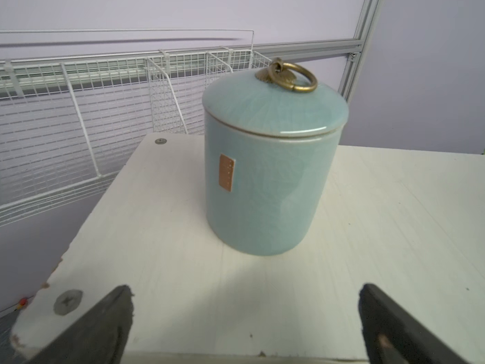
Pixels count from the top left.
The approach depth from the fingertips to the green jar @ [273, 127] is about 4 centimeters.
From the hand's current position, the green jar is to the right.
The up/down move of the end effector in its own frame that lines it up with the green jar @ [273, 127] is 6 centimeters up.
